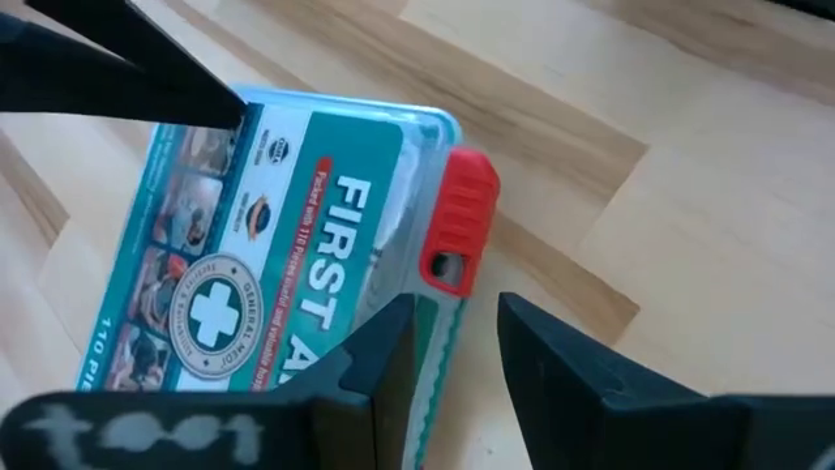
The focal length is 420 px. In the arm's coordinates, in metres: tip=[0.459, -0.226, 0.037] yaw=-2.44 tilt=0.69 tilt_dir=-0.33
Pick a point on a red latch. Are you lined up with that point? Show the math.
Red latch: pixel (459, 214)
Where the gripper would land, going straight down: (492, 318)
Gap right in the image ≈ 0.002 m
Gap up in the image ≈ 0.026 m
Image right, in the arm's axes = (cos(yaw), sin(yaw)) = (cos(-2.44), sin(-2.44)) = (-0.764, -0.645)
Image up, in the arm's axes = (-sin(yaw), cos(yaw)) = (0.645, -0.764)
Move = gap right × image right + gap up × image up = 0.002 × (-0.764, -0.645) + 0.026 × (0.645, -0.764) = (0.015, -0.021) m
Goal = tip + move = (0.459, -0.226) + (0.015, -0.021) = (0.474, -0.247) m
Distance to move = √(0.015² + (-0.021)²) = 0.026 m
Lined up (within 0.02 m)? 0.026 ≥ 0.02, so no
